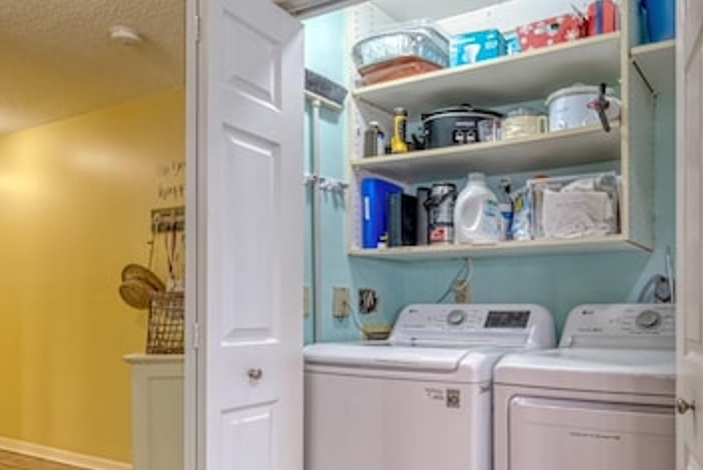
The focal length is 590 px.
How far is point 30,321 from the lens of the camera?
4.68 metres

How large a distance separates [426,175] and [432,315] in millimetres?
591

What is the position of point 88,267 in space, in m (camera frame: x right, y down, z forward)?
(-1.73, 0.24, 4.31)

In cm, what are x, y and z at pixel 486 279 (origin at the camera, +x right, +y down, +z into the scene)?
(56, 18, 236)

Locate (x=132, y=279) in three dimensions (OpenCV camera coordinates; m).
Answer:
(-1.28, 0.28, 3.79)

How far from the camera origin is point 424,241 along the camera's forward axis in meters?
2.34

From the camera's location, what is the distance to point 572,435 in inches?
55.7

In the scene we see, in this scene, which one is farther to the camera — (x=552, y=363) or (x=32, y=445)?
(x=32, y=445)

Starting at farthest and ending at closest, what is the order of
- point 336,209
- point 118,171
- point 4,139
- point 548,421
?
1. point 4,139
2. point 118,171
3. point 336,209
4. point 548,421

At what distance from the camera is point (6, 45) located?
3532mm

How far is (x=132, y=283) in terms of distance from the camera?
378 cm

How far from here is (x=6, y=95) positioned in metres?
4.24

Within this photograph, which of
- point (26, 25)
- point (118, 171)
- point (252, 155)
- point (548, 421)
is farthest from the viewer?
point (118, 171)

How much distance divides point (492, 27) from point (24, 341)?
13.3 ft

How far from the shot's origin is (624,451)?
1329 millimetres

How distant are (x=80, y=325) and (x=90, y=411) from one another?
58 cm

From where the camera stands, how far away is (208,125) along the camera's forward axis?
164 centimetres

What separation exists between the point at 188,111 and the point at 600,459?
1.39 m

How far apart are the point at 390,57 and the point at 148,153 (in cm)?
231

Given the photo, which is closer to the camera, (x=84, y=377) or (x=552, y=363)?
(x=552, y=363)

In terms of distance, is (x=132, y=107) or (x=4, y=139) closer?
(x=132, y=107)

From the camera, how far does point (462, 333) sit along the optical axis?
2172 millimetres

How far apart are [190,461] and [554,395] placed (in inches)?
38.2
